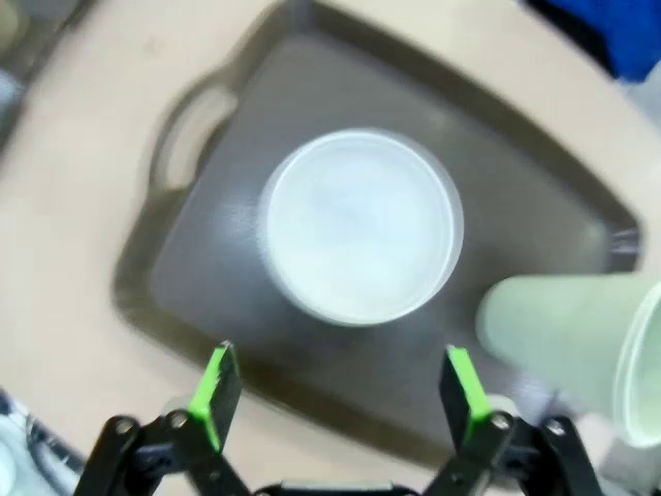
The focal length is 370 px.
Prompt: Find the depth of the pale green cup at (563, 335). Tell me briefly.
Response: Its depth is about 169 mm.

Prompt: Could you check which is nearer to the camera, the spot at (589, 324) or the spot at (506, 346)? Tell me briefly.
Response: The spot at (589, 324) is the nearer one.

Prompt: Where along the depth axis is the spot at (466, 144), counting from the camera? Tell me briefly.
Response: It's 276 mm away.

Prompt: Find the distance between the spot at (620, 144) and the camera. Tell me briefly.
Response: Around 302 mm.

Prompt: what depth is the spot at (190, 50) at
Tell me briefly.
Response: It's roughly 255 mm from the lens.

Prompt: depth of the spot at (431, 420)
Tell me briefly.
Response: 274 mm, roughly.

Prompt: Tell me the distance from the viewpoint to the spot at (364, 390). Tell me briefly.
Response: I'd say 267 mm.

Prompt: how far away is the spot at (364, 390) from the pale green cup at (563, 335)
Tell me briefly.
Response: Looks like 151 mm.

